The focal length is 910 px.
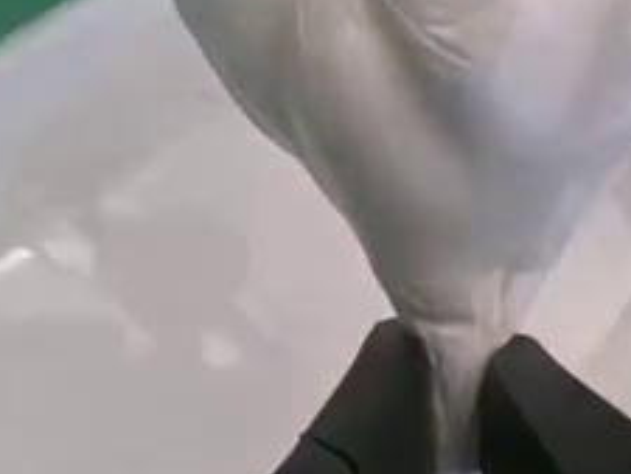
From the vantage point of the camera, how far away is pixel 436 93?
0.092 m

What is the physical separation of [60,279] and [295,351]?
56mm

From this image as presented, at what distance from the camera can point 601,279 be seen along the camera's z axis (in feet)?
0.802

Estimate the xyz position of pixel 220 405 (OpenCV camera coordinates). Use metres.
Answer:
(-0.021, 0.038, 0.210)

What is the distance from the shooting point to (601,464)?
0.234ft

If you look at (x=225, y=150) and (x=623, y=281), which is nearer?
(x=225, y=150)

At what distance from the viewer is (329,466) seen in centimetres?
7.0

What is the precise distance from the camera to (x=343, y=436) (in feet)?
0.249

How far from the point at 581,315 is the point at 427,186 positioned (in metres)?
0.160

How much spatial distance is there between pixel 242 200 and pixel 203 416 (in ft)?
0.165

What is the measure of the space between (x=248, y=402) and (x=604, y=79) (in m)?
0.139

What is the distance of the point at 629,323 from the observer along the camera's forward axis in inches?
9.47

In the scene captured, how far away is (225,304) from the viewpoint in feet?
0.699

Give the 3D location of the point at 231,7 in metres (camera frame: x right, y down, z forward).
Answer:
(-0.009, -0.025, 0.097)

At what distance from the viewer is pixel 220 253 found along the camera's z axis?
21.4 cm

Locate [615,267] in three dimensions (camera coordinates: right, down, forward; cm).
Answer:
(8.3, 0.9, 24.6)

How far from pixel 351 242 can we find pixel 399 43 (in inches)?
5.25

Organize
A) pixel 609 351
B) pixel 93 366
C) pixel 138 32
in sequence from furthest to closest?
pixel 609 351 > pixel 93 366 > pixel 138 32

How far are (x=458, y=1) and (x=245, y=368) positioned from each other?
139mm

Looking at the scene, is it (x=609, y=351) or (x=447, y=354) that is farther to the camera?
(x=609, y=351)

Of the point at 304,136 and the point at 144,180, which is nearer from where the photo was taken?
the point at 304,136

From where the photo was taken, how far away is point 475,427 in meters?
0.095

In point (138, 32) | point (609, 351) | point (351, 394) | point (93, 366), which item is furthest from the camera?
point (609, 351)
